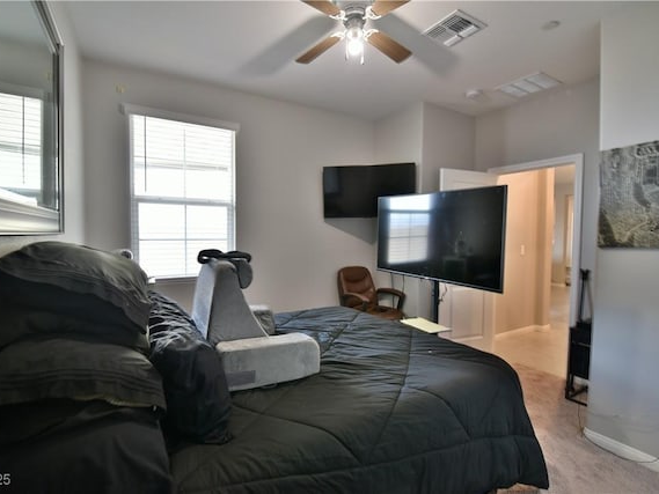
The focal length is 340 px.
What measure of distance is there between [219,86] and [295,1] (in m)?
1.57

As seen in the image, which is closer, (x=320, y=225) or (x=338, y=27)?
(x=338, y=27)

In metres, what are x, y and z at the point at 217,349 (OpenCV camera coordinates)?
(-0.45, 0.42, 1.33)

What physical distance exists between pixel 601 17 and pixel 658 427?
8.80 ft

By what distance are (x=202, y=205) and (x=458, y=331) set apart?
126 inches

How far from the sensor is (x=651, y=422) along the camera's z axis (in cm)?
215

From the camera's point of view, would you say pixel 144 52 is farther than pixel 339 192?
No

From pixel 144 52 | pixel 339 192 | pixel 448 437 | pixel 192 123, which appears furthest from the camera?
pixel 339 192

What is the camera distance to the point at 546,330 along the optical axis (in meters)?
5.12

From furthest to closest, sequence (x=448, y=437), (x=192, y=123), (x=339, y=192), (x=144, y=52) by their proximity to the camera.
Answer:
(x=339, y=192) > (x=192, y=123) > (x=144, y=52) > (x=448, y=437)

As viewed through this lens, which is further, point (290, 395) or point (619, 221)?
point (619, 221)

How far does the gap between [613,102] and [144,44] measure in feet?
11.4

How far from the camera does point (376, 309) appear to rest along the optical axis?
3946 millimetres

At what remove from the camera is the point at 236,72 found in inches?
124

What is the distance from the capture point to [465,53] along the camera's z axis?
2843 mm

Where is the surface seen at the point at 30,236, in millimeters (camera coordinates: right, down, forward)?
(-1144, -40, 1236)

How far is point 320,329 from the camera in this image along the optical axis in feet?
7.27

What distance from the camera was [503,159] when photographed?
4094mm

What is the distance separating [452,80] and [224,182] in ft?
8.24

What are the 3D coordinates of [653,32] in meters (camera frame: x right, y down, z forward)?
(1.99, -1.32, 2.15)

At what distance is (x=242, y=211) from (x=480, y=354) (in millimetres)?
2705

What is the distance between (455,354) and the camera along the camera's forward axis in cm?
178

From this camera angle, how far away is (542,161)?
12.0 ft
